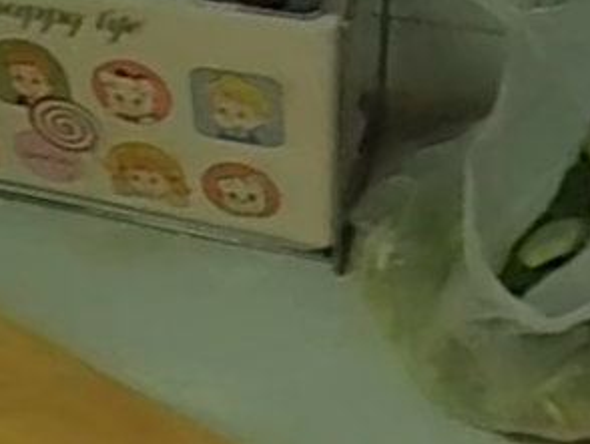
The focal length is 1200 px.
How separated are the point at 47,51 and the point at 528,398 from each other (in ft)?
1.23

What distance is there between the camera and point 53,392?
79.0cm

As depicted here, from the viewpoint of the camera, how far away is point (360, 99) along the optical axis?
96.1cm

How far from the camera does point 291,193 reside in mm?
821

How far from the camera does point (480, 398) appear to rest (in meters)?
0.77

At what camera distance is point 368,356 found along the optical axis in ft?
2.77

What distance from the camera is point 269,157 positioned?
797mm

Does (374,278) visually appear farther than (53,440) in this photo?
Yes

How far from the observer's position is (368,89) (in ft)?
3.12

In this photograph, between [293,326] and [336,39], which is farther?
[293,326]

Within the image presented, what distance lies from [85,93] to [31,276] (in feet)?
0.75

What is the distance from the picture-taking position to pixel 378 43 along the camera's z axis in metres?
0.93

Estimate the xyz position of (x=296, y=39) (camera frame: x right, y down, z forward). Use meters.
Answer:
(0.000, -0.109, 0.721)

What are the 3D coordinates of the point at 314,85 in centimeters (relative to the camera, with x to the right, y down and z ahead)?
(1.1, -8.5, 74.8)

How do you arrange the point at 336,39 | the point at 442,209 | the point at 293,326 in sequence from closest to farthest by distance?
the point at 336,39
the point at 442,209
the point at 293,326

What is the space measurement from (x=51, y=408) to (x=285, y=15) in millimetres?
299

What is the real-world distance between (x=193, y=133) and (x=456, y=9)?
8.68 inches

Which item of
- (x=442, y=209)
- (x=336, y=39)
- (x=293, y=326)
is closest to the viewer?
(x=336, y=39)

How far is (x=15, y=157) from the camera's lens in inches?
34.23

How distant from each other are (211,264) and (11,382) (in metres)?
0.19

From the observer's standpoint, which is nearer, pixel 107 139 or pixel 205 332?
pixel 107 139

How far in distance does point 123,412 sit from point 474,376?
22.8cm

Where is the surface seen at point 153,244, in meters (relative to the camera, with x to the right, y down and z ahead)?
(-0.110, 0.017, 0.927)
